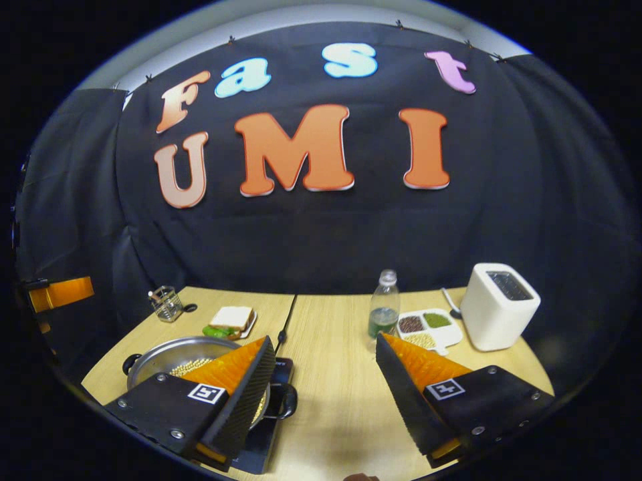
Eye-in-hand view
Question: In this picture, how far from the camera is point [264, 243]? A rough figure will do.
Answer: 0.66 m

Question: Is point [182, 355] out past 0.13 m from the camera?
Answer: yes

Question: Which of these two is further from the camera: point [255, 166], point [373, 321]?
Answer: point [255, 166]

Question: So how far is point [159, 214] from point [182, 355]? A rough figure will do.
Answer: 0.62 m

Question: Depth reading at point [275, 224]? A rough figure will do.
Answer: 0.64 m

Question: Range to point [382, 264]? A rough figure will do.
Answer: 0.66 m

